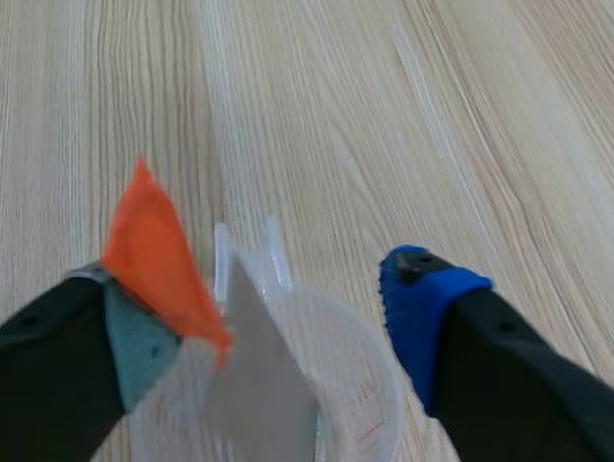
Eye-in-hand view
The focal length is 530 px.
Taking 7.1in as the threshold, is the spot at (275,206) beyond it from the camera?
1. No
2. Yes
2

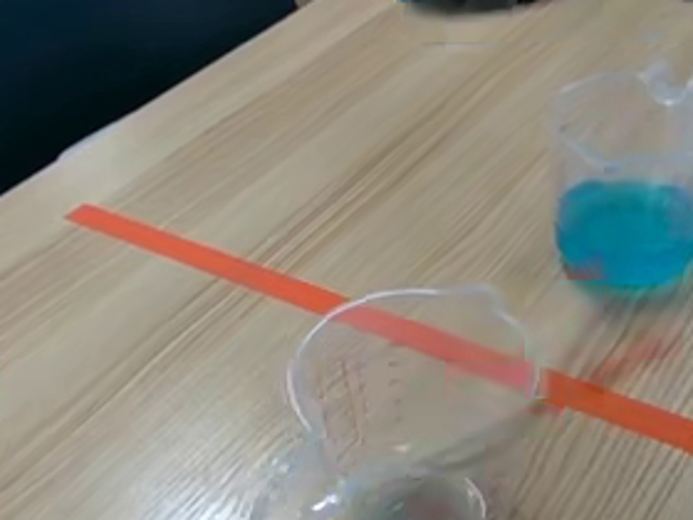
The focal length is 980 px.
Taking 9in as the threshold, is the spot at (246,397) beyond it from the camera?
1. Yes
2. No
1

